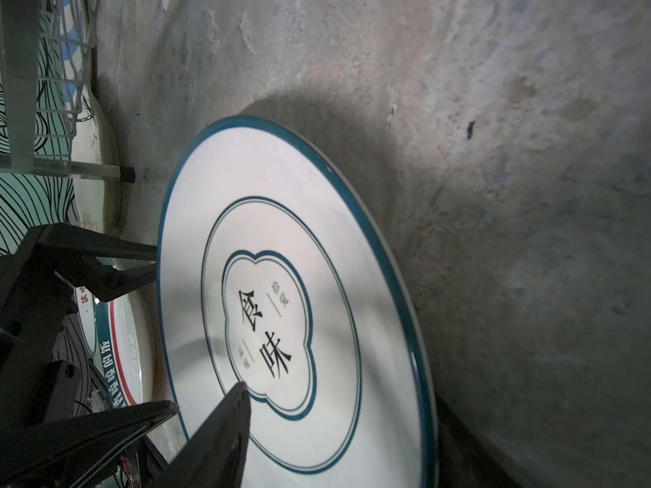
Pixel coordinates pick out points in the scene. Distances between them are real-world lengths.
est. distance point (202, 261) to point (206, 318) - 0.04 meters.
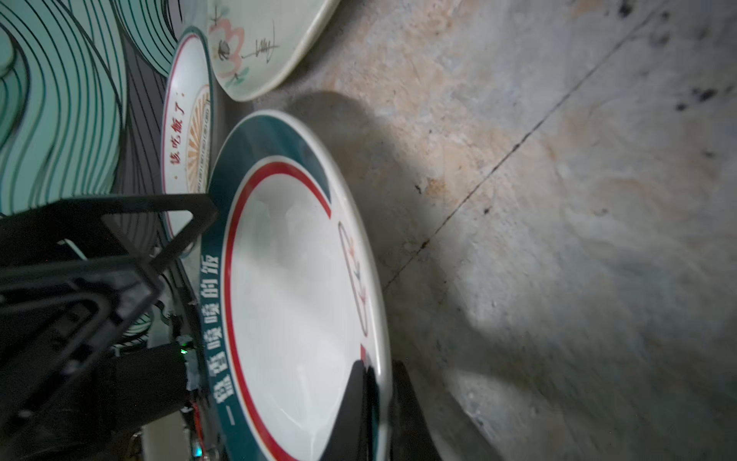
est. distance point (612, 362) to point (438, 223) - 0.06 meters.
